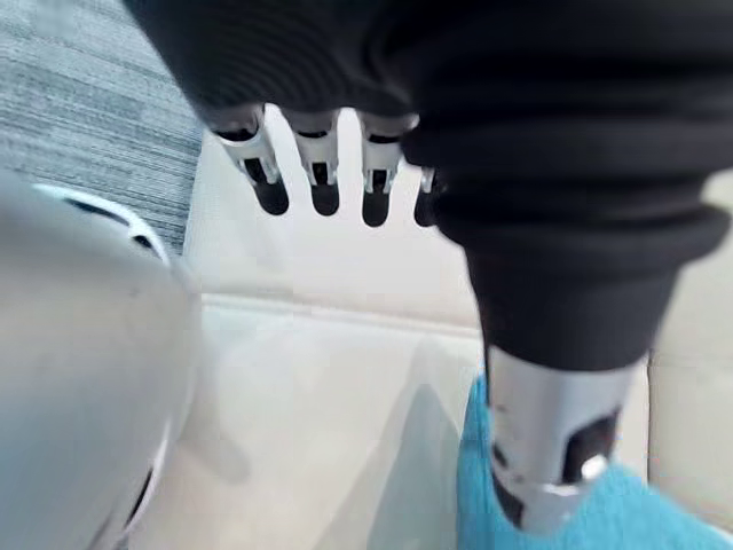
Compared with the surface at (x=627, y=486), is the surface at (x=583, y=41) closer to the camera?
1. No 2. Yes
2
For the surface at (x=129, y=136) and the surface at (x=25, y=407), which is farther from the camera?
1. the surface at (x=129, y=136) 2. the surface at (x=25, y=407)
1
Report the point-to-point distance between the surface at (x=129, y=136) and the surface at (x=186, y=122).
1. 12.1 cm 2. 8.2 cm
2
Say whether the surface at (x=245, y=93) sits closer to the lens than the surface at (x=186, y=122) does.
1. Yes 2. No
1
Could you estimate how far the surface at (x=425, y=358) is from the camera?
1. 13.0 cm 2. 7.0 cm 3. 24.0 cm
3
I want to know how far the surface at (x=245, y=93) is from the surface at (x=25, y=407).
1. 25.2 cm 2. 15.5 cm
2
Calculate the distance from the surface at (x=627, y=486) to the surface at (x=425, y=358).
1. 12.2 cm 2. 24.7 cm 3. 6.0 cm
1
